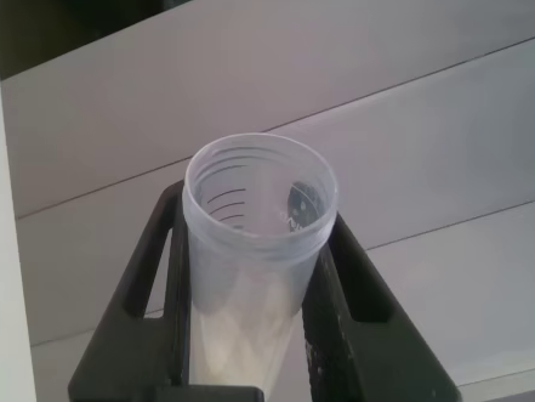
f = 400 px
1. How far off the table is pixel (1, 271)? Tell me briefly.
It's 0.0 in up.
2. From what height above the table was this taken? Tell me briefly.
It's 9.6 in up.
